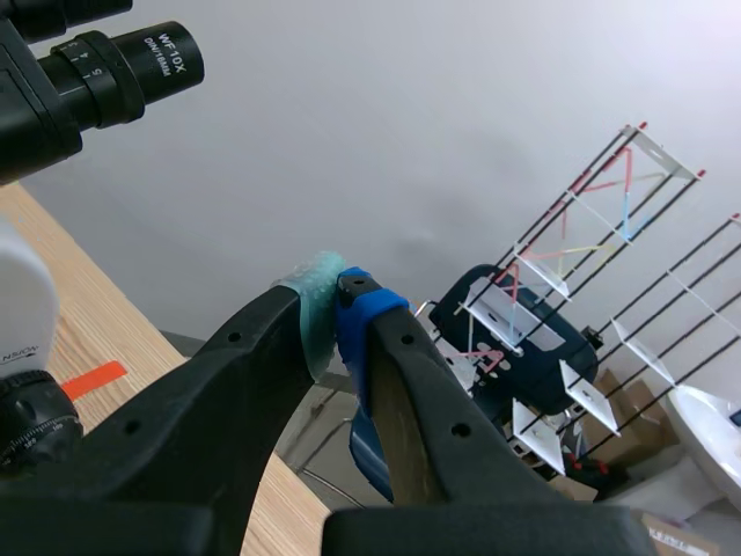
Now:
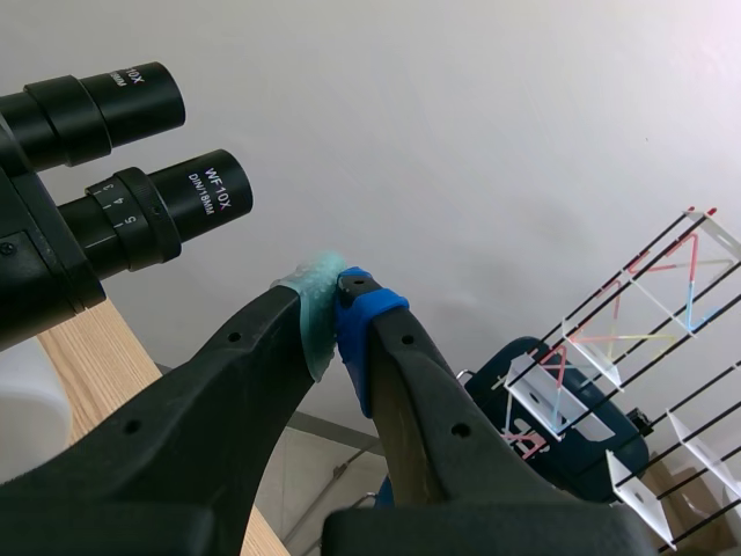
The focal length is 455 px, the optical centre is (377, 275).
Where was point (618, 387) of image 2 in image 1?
[567, 297]
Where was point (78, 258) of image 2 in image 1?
[57, 101]
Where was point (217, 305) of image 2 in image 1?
[176, 258]
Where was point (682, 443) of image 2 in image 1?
[623, 342]
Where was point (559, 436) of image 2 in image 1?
[516, 348]
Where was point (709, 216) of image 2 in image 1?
[640, 129]
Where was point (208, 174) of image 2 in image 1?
[162, 38]
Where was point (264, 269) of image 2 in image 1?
[221, 217]
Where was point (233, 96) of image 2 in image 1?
hidden
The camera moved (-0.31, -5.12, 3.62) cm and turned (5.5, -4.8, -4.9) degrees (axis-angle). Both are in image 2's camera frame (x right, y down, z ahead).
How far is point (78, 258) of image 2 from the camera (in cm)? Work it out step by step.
Match in image 1: (57, 101)
Lens distortion: small
With the camera's turn undone = (57, 101) rotated by (-5.5, 4.8, 4.9) degrees = (133, 134)
Shift in y = 134 − 258 = -124 px
Pixels from centre = 134 − 275 = -141 px
Depth = (focal length × move down − pixels from centre × move ahead) / shift = (455 × (-5.12) − (-141) × 3.62) / (-124) = (-2329.6 − (-510.42)) / (-124) = -1819.18 / (-124) = 14.7 cm
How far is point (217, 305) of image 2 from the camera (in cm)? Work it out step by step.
Match in image 1: (176, 258)
Lens distortion: small
With the camera's turn undone = (176, 258) rotated by (-5.5, 4.8, 4.9) degrees = (220, 287)
Shift in y = 287 − 305 = -18 px
Pixels from centre = 287 − 275 = 12 px
Depth = (focal length × move down − pixels from centre × move ahead) / shift = (455 × (-5.12) − 12 × 3.62) / (-18) = (-2329.6 − 43.44) / (-18) = -2373.04 / (-18) = 131.8 cm
